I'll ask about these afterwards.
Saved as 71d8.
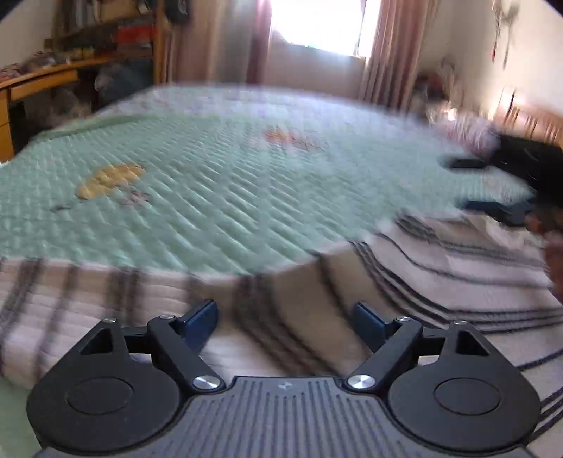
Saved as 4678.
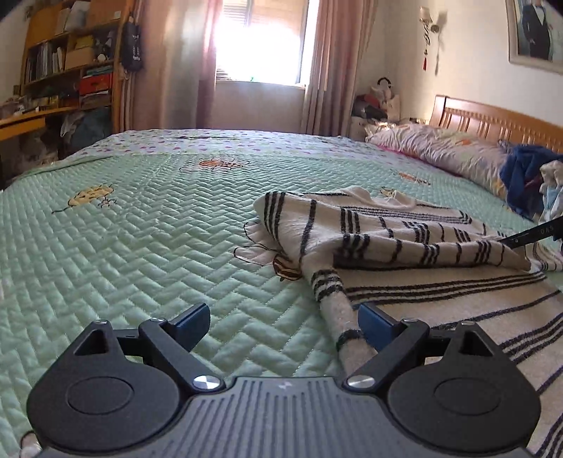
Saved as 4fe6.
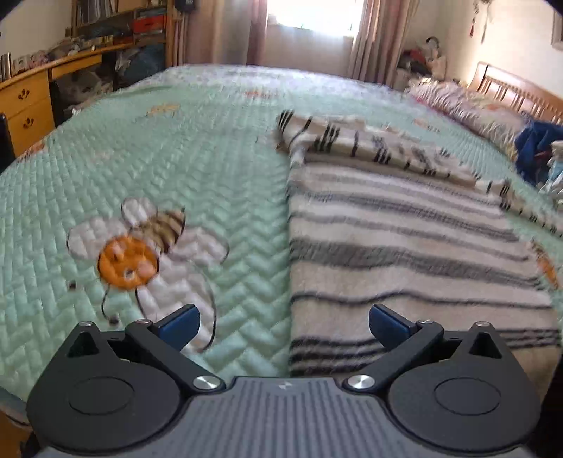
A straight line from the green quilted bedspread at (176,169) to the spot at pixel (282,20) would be 262 cm long.
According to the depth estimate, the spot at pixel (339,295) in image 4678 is 18 cm from the camera.
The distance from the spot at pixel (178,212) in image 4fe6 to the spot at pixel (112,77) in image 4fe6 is 231 cm.
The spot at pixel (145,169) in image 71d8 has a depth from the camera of 29 cm.
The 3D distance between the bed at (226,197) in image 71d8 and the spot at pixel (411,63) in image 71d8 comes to 248 cm.
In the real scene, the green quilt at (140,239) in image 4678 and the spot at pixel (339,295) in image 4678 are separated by 22 cm, point to point.
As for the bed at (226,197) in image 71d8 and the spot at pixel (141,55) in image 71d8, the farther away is the spot at pixel (141,55) in image 71d8.
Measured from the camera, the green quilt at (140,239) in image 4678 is 26 cm away.
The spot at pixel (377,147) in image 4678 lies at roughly 159 cm from the camera.
